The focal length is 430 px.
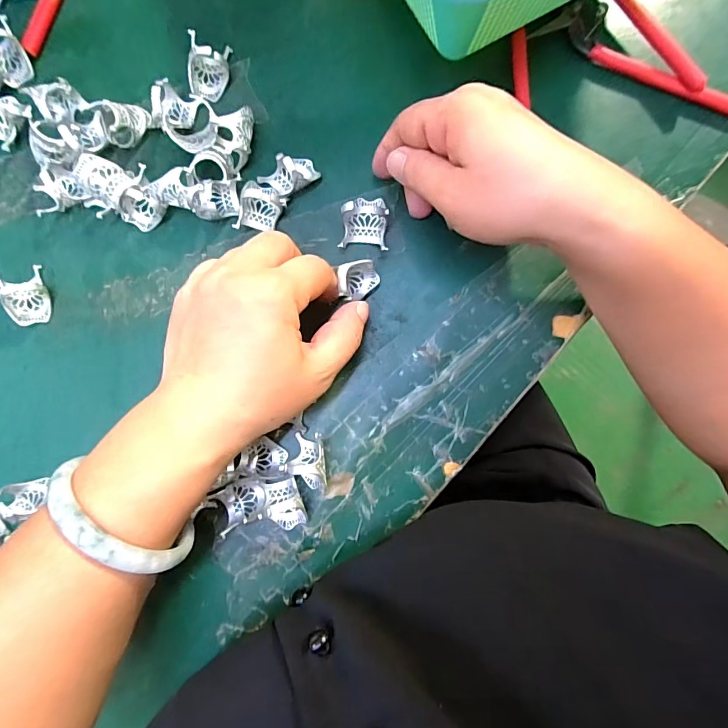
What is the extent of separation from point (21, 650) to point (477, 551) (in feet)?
0.591

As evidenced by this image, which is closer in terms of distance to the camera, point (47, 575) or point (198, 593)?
point (47, 575)

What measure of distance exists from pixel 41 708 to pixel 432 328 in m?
0.246

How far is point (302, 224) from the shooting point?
0.884ft

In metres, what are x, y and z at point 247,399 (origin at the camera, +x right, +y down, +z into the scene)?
(-0.052, 0.016, 0.189)

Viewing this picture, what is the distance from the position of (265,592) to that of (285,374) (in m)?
0.149

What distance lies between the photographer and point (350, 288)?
0.260 meters

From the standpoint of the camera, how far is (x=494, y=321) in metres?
0.262

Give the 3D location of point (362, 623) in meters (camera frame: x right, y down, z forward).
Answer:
(-0.001, 0.105, 0.172)

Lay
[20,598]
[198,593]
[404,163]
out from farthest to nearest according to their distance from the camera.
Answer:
[198,593]
[404,163]
[20,598]

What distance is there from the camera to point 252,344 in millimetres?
187

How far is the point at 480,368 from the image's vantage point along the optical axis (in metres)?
0.261

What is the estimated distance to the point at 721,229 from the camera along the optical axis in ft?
3.115

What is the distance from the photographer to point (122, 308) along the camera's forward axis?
0.890ft

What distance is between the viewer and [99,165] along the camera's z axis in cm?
25.0

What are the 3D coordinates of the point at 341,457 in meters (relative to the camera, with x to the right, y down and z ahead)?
(-0.014, 0.057, 0.259)

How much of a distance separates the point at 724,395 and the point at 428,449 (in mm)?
154

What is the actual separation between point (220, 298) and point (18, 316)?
6.58 inches

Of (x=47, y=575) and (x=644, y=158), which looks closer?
(x=47, y=575)

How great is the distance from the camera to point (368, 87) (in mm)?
272

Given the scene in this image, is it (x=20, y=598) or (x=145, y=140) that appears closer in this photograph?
(x=20, y=598)

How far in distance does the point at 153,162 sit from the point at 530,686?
0.332 m

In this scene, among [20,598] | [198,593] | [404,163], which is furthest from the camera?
[198,593]
